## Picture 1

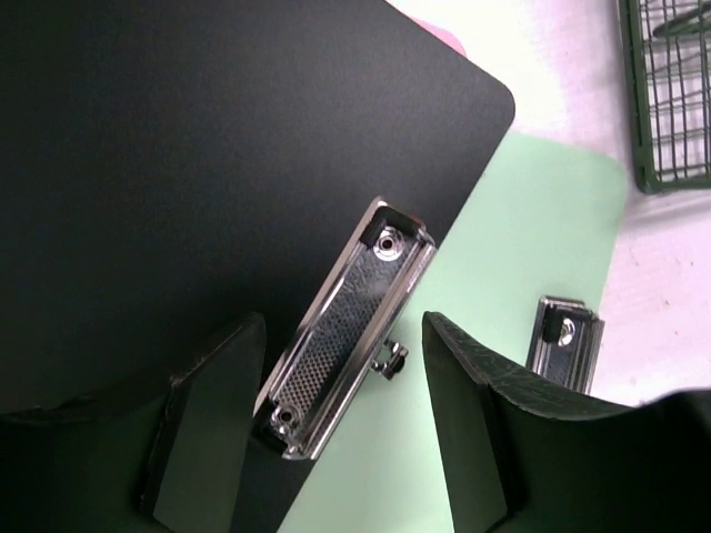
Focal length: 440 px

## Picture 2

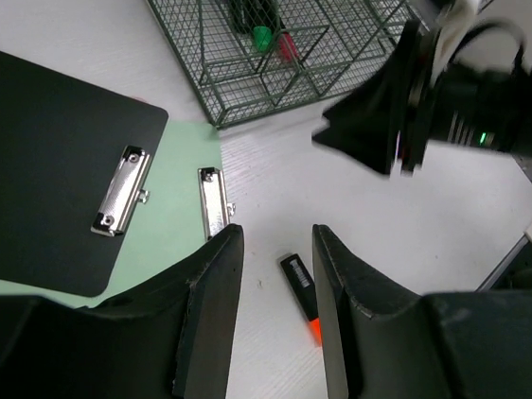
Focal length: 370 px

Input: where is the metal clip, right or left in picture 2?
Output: Left.
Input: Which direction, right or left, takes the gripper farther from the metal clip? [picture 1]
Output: Left.
